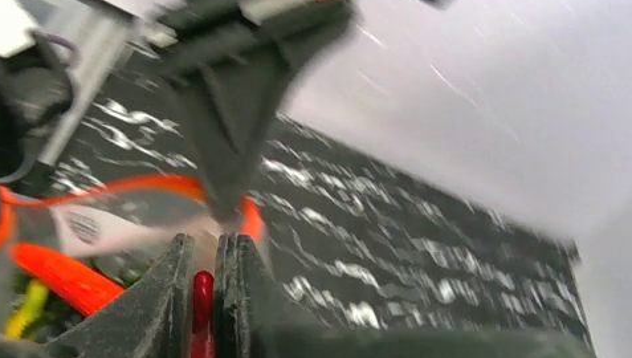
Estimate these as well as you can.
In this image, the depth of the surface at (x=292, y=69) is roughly eleven inches.
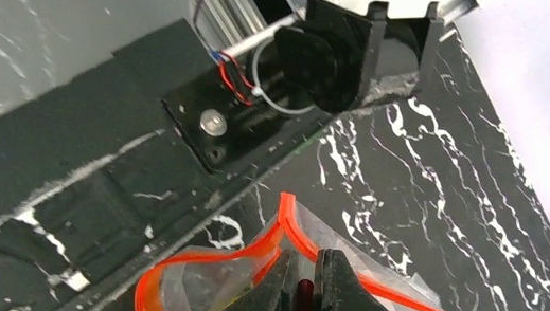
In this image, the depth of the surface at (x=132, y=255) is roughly thirteen inches.
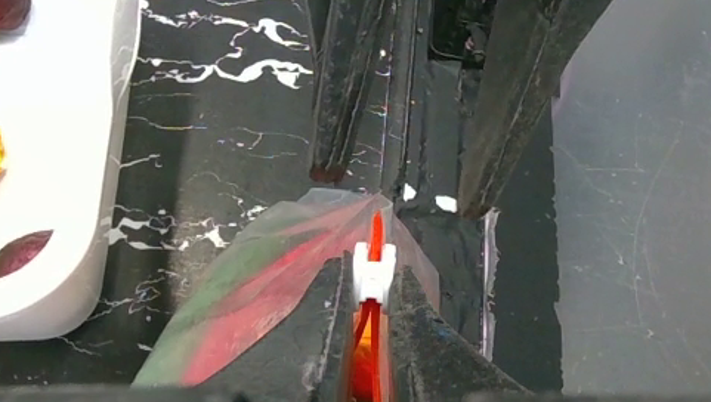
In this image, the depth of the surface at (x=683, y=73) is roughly twenty-two inches.
